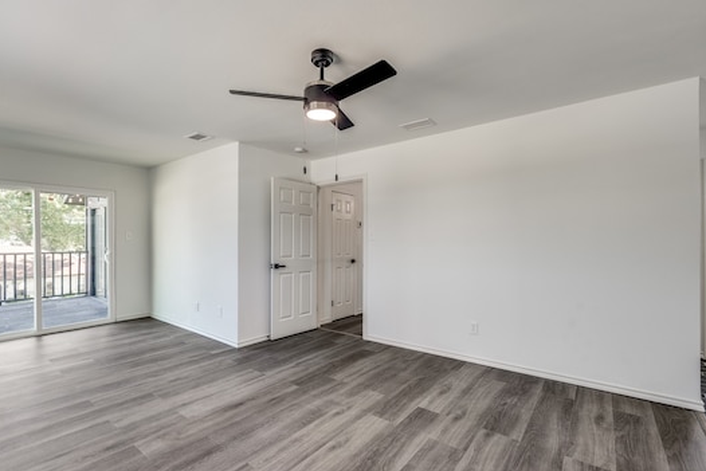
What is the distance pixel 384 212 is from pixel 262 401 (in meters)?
2.65

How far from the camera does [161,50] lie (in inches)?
86.2

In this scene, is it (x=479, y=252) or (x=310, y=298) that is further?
(x=310, y=298)

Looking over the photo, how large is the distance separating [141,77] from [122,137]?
1.87 meters

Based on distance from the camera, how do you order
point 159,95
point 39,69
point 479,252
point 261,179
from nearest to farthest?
point 39,69
point 159,95
point 479,252
point 261,179

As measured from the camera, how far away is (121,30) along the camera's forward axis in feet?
6.44

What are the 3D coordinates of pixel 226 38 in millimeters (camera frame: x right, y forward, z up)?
(-792, 2093, 1218)

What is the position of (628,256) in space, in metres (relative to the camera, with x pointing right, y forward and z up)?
(2.30, 3.03, -0.18)

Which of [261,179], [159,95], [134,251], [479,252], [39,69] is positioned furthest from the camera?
[134,251]

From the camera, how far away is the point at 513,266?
3.55m

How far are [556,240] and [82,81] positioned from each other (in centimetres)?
426

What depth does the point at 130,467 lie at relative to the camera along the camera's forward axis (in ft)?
6.29

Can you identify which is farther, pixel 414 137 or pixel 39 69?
pixel 414 137

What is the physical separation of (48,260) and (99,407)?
129 inches

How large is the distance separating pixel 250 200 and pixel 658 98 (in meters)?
4.11

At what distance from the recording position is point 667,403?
2.86 metres

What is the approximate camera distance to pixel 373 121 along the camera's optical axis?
141 inches

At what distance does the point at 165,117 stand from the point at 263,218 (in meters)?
1.68

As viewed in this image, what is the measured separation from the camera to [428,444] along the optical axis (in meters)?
2.26

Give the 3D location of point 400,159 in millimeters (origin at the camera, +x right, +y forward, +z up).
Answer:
(578, 4354, 956)

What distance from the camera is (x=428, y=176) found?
4.13 metres

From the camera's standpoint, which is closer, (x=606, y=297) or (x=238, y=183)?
(x=606, y=297)

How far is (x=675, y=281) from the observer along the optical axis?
2867 mm
